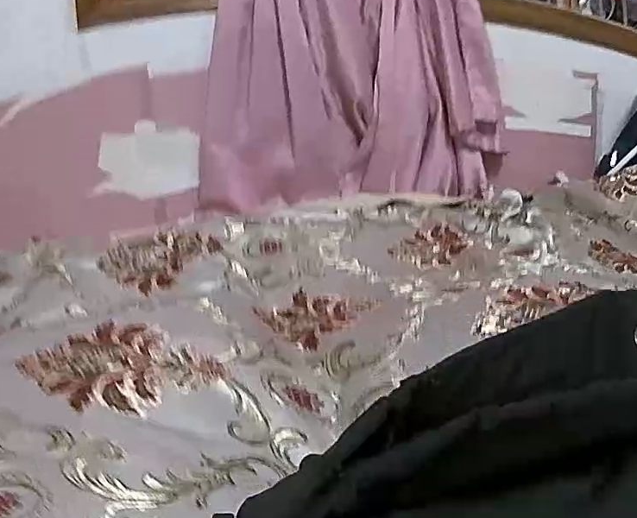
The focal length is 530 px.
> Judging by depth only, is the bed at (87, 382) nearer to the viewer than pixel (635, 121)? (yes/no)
Yes
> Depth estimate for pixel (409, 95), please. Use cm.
111.2 centimetres
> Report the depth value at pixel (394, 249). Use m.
0.888 metres
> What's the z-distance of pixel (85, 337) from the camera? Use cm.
49.3 centimetres
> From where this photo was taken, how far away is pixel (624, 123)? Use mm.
1318 millimetres
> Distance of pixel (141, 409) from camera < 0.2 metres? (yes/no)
No
